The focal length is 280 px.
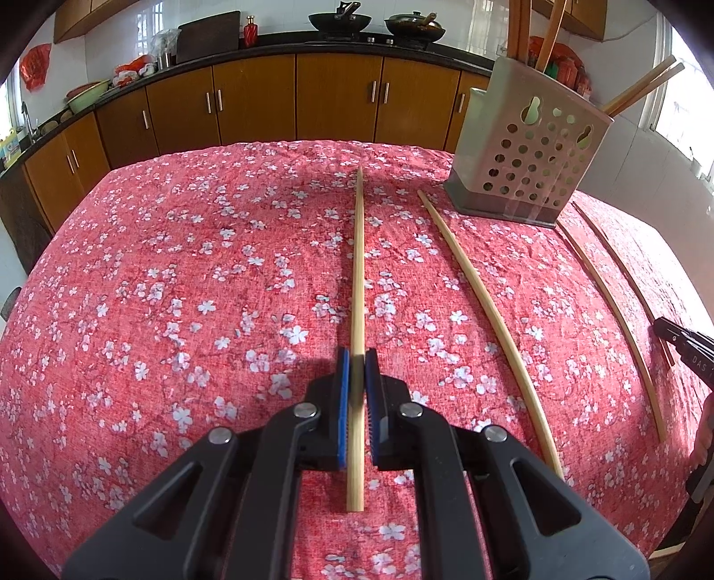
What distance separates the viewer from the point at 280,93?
38.06 inches

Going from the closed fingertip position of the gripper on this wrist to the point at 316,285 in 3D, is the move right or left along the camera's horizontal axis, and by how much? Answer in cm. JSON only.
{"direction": "left", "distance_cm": 2.3}

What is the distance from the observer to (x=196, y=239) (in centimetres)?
17.8

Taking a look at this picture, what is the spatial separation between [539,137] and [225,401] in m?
0.278

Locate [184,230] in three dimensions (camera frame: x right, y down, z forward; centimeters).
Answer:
(-13.7, -4.8, 18.4)

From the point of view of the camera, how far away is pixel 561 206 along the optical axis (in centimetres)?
21.8

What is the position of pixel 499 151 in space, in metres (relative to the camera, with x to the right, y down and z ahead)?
(0.114, -0.112, 0.176)

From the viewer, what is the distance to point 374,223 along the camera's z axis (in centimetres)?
20.4

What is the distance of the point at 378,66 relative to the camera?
0.914 metres

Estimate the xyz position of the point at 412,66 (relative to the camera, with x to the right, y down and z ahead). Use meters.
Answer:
(0.257, -1.020, 0.913)

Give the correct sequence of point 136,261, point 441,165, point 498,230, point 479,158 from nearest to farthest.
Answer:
point 136,261, point 479,158, point 498,230, point 441,165

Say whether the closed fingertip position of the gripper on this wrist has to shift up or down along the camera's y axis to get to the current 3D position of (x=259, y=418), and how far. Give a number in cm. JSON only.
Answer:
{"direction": "down", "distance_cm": 2.3}

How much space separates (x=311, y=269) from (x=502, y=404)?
0.448 feet

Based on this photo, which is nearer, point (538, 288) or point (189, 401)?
point (189, 401)

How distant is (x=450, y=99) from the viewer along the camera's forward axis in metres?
1.050

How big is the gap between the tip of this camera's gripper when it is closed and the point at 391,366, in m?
0.018

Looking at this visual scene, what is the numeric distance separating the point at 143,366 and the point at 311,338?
99 millimetres

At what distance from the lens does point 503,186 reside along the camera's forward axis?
0.203 meters

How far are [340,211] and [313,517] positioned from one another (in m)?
0.200

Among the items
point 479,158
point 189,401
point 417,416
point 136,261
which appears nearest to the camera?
point 417,416

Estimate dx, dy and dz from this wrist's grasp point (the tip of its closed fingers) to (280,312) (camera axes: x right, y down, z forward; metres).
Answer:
(-0.041, -0.023, 0.015)

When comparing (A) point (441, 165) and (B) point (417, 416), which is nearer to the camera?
(B) point (417, 416)

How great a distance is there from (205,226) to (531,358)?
24.8 cm

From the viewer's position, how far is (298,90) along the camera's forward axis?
97.4 centimetres

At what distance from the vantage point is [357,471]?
9.7 cm

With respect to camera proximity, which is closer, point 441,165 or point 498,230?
point 498,230

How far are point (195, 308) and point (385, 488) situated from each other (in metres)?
0.138
